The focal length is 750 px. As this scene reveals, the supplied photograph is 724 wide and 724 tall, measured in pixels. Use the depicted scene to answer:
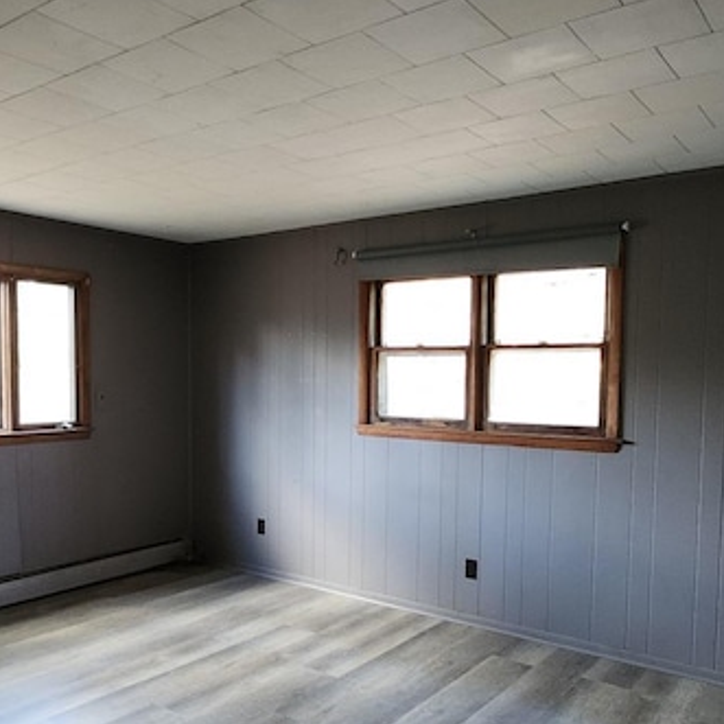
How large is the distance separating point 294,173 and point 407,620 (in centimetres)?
274

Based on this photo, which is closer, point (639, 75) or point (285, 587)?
point (639, 75)

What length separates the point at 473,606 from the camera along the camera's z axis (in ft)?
14.9

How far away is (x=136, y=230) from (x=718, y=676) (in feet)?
15.2

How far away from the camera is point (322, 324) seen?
5.29 meters

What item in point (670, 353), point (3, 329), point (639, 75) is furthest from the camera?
point (3, 329)

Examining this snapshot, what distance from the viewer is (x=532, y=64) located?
2.62 m

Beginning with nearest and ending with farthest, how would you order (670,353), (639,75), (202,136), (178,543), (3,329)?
(639,75)
(202,136)
(670,353)
(3,329)
(178,543)

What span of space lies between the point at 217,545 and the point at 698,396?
372cm

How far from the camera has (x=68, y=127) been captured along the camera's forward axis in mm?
3177

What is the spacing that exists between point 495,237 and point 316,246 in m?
1.39

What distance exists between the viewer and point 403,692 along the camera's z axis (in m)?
3.48

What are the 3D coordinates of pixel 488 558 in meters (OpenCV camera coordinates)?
(0.76, 1.21, 4.50)

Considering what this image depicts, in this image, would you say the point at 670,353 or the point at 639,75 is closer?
the point at 639,75

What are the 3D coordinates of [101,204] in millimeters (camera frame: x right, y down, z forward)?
(-1619, -953, 4638)

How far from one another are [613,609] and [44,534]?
3652mm

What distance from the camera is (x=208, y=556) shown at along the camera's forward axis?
5.94m

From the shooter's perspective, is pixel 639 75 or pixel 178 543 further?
pixel 178 543

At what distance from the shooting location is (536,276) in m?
4.49

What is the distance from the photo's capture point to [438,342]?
191 inches

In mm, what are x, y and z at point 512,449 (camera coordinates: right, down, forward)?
(873, 533, 4449)

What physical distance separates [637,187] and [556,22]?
2.01 meters

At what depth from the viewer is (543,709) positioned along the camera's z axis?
335 centimetres
